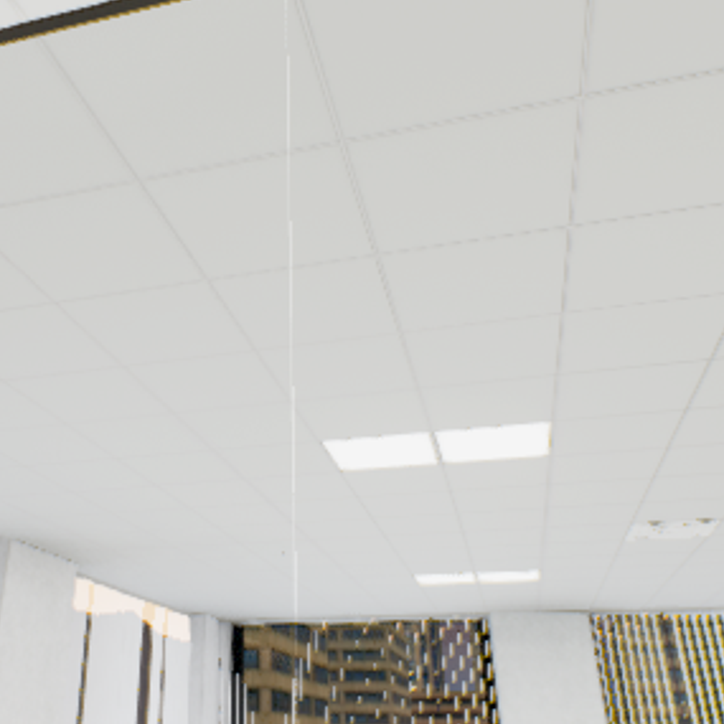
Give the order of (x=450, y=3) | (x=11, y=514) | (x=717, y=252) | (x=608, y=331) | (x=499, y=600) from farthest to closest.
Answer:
(x=499, y=600)
(x=11, y=514)
(x=608, y=331)
(x=717, y=252)
(x=450, y=3)

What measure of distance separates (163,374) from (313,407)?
66cm

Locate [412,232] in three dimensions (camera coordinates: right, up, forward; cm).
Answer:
(12, 34, 218)

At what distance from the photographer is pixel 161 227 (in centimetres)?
207

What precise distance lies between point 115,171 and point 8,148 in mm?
246

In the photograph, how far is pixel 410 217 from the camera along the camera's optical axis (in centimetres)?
211

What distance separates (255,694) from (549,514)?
74593 mm

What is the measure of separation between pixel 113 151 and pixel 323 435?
6.75 feet

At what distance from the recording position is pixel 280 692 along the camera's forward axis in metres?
76.8

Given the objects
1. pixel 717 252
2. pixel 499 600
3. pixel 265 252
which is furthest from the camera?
pixel 499 600

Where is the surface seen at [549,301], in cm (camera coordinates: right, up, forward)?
(55, 19, 258)

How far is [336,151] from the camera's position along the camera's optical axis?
184 cm

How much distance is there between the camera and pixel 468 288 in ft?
8.11

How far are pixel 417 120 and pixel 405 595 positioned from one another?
6.69 meters

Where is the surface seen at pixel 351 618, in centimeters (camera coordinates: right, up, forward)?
(-18, -283, 920)

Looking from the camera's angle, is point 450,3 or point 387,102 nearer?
point 450,3

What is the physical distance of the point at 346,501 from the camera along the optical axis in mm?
4681

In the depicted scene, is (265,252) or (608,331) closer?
(265,252)

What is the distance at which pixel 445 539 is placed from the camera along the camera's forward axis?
566cm

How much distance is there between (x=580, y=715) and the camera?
28.1 feet

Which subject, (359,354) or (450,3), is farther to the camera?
(359,354)

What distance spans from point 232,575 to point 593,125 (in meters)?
5.69

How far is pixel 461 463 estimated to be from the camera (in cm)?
408
